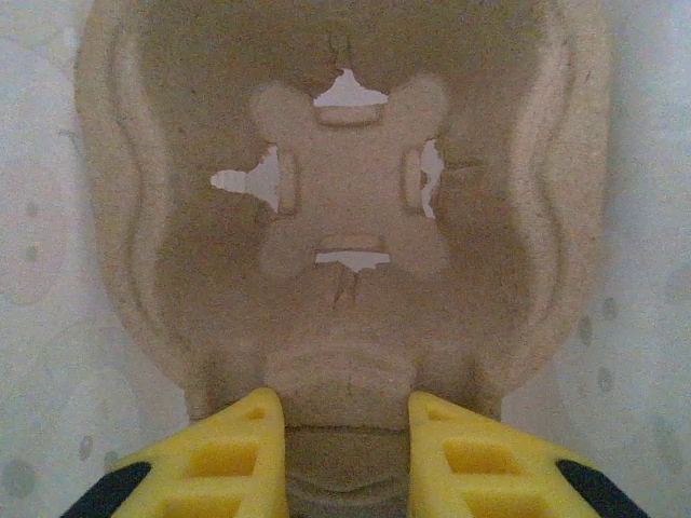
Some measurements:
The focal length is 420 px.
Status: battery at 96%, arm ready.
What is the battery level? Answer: The battery is at 96%.
I need to know which of the pulp carrier @ <346, 221> and the spot at pixel <186, 319> is farther from the camera. Answer: The pulp carrier @ <346, 221>.
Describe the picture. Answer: A brown moulded pulp carrier with torn slots lies on a pale patterned surface, with two yellow gripper fingers at the bottom of the view.
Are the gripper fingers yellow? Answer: Yes, they are yellow.
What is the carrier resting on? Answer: The carrier is resting on a pale, patterned surface.
How far off is the spot at pixel <355, 198> from the spot at pixel <186, 319>? Say it as you would aloud. Answer: Six centimetres.
